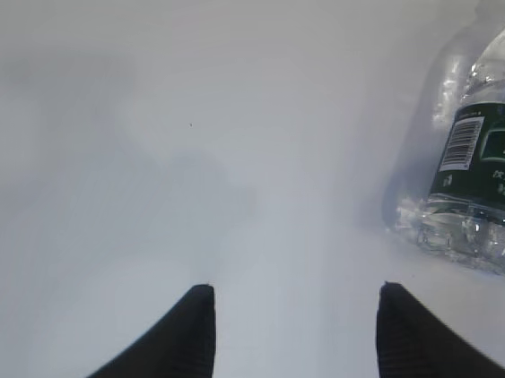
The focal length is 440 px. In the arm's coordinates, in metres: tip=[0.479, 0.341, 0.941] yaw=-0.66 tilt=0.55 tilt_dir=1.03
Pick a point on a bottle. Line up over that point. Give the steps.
Bottle: at (483, 208)
Spot straight below the gripper: (309, 295)
Offset right in the picture ≈ 0.090 m
Offset up in the picture ≈ 0.047 m
Picture right, in the arm's axes = (cos(yaw), sin(yaw)) = (cos(-0.66), sin(-0.66)) = (0.790, -0.613)
Picture up, in the arm's axes = (-sin(yaw), cos(yaw)) = (0.613, 0.790)
Move = offset right × picture right + offset up × picture up = 0.090 × (0.790, -0.613) + 0.047 × (0.613, 0.790) = (0.100, -0.018) m
Goal = tip + move = (0.479, 0.341) + (0.100, -0.018) = (0.579, 0.323) m
Distance to move = √(0.100² + (-0.018)²) = 0.102 m
Already lined up (within 0.02 m)? 0.102 ≥ 0.02, so no
